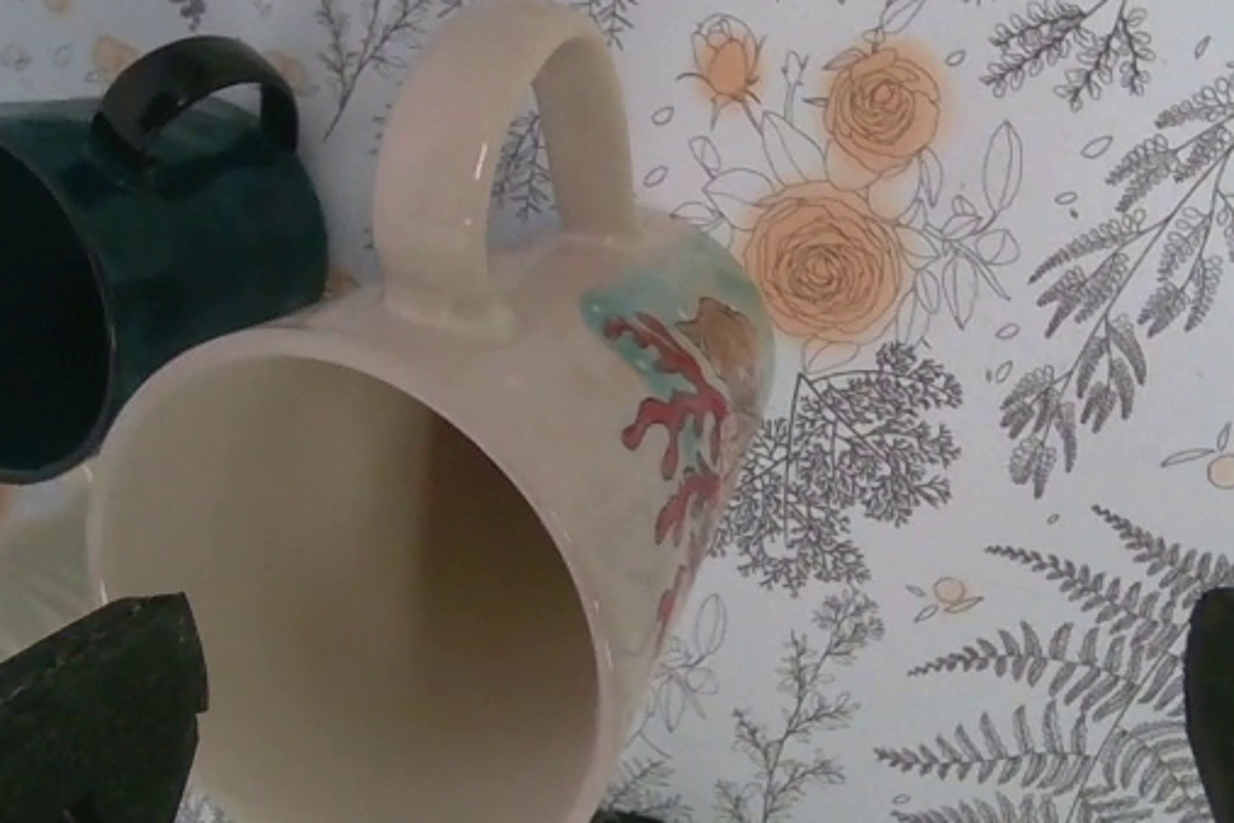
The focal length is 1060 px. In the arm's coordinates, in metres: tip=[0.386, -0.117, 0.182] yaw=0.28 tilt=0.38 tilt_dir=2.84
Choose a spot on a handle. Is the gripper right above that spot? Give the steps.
Handle: at (514, 42)
Going straight down, the gripper lands at: (916, 250)
Gap right in the image ≈ -0.046 m
Gap up in the image ≈ 0.052 m
Image right, in the arm's axes = (cos(yaw), sin(yaw)) = (cos(0.28), sin(0.28)) = (0.961, 0.276)
Image up, in the arm's axes = (-sin(yaw), cos(yaw)) = (-0.276, 0.961)
Move = gap right · image right + gap up · image up = -0.046 · (0.961, 0.276) + 0.052 · (-0.276, 0.961) = (-0.059, 0.037) m
Goal = tip + move = (0.386, -0.117) + (-0.059, 0.037) = (0.327, -0.080) m
Distance to move = √((-0.059)² + 0.037²) = 0.070 m
Lined up (within 0.02 m)? 0.070 ≥ 0.02, so no
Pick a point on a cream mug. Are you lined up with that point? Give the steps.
Cream mug: at (414, 476)
Going straight down, the gripper lands at: (916, 250)
Gap right in the image ≈ -0.095 m
Gap up in the image ≈ -0.039 m
Image right, in the arm's axes = (cos(yaw), sin(yaw)) = (cos(0.28), sin(0.28)) = (0.961, 0.276)
Image up, in the arm's axes = (-sin(yaw), cos(yaw)) = (-0.276, 0.961)
Move = gap right · image right + gap up · image up = -0.095 · (0.961, 0.276) + (-0.039) · (-0.276, 0.961) = (-0.081, -0.064) m
Goal = tip + move = (0.386, -0.117) + (-0.081, -0.064) = (0.305, -0.181) m
Distance to move = √((-0.081)² + (-0.064)²) = 0.103 m
Lined up (within 0.02 m)? 0.103 ≥ 0.02, so no
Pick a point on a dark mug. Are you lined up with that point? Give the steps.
Dark mug: at (13, 230)
Going straight down, the gripper lands at: (916, 250)
Gap right in the image ≈ -0.229 m
Gap up in the image ≈ 0.003 m
Image right, in the arm's axes = (cos(yaw), sin(yaw)) = (cos(0.28), sin(0.28)) = (0.961, 0.276)
Image up, in the arm's axes = (-sin(yaw), cos(yaw)) = (-0.276, 0.961)
Move = gap right · image right + gap up · image up = -0.229 · (0.961, 0.276) + 0.003 · (-0.276, 0.961) = (-0.221, -0.060) m
Goal = tip + move = (0.386, -0.117) + (-0.221, -0.060) = (0.165, -0.177) m
Distance to move = √((-0.221)² + (-0.060)²) = 0.229 m
Lined up (within 0.02 m)? 0.229 ≥ 0.02, so no
